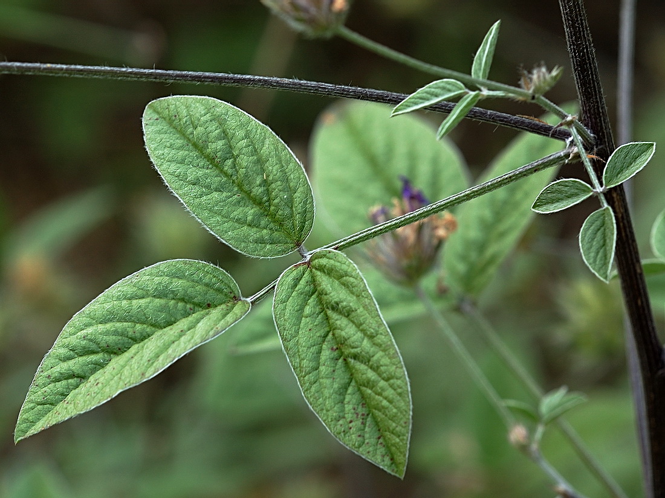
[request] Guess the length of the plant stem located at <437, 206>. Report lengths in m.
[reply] 0.057 m
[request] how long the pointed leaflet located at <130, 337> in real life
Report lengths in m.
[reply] 0.043 m
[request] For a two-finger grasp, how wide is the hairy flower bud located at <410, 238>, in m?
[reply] 0.017 m
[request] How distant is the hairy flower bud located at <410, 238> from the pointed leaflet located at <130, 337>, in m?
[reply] 0.085 m
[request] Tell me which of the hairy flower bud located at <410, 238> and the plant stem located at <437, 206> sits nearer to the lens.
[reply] the plant stem
